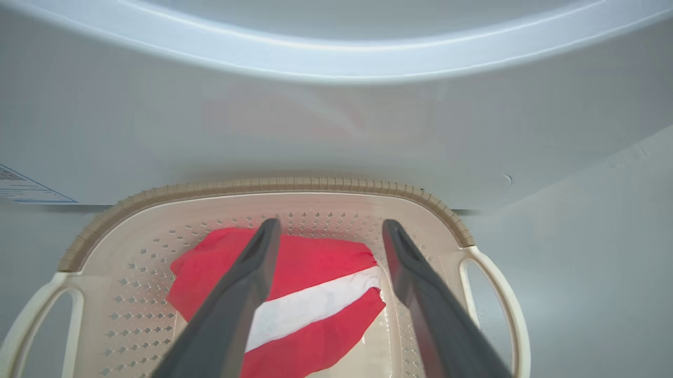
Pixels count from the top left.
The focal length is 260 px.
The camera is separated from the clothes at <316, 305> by 0.192 m.
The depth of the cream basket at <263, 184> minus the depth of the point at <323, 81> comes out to 0.054 m.
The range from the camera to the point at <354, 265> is 0.215 m.
